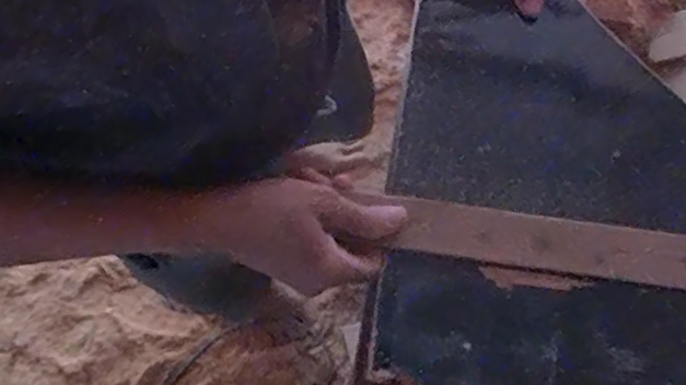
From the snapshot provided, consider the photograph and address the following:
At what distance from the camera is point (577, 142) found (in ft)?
1.641

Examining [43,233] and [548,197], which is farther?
[548,197]

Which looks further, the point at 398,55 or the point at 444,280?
the point at 398,55

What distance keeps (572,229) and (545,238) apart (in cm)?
2.2

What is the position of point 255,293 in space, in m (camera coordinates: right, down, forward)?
(-0.163, 0.189, 1.218)

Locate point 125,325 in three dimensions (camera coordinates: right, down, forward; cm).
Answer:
(-39.6, 24.2, 120.3)

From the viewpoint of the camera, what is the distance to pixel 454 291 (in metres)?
0.473

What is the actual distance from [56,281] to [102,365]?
181 mm

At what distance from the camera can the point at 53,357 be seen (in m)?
1.192

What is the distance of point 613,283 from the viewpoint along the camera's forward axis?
46.7 cm

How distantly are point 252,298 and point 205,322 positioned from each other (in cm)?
9.4

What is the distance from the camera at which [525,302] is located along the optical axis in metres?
0.471

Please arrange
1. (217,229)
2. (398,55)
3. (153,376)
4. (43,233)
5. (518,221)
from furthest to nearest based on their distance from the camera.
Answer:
(398,55)
(153,376)
(518,221)
(217,229)
(43,233)

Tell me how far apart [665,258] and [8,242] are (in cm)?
43.6

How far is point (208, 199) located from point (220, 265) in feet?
2.733

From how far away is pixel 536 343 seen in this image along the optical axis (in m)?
0.464

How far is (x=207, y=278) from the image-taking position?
1.219m

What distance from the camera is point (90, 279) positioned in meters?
1.223

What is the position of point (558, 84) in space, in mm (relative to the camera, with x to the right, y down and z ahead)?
(177, -88, 514)

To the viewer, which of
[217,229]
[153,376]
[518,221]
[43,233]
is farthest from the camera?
[153,376]

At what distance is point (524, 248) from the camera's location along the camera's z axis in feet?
1.531

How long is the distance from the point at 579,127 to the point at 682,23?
78.0 centimetres
